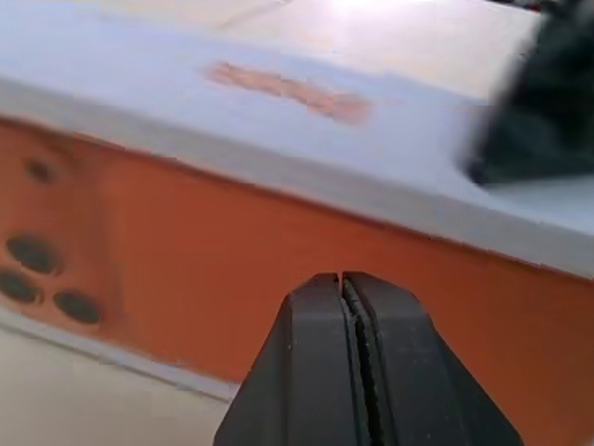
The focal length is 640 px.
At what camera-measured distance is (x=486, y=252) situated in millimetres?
117

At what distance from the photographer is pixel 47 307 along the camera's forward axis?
178mm

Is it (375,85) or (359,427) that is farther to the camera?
(375,85)

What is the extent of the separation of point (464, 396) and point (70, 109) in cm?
9.4

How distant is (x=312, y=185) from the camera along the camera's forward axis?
0.12 metres

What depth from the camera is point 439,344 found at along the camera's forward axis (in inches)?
2.85

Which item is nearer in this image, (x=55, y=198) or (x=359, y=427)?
(x=359, y=427)

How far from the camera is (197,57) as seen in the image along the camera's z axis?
0.13 m

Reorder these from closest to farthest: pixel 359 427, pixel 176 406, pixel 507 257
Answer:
pixel 359 427
pixel 507 257
pixel 176 406

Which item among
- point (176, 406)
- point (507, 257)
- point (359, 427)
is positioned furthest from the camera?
point (176, 406)

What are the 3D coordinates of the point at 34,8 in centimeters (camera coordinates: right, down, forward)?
(-5.8, -4.7, 14.0)

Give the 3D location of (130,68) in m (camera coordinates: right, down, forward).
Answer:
(-0.033, -0.031, 0.128)

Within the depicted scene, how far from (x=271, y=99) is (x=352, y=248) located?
33mm

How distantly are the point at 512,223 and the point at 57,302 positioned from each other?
0.12 m

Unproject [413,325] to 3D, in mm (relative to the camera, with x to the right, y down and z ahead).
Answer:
(13, 12, 74)

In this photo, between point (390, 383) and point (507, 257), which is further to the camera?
point (507, 257)

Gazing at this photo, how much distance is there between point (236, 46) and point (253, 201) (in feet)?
0.12

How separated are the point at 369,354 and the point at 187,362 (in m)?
0.12

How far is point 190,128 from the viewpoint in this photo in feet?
0.39

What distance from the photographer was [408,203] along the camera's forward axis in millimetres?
114

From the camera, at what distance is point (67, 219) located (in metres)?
0.15

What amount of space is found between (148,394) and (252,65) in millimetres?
103

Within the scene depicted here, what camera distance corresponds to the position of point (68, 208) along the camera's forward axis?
5.70 inches
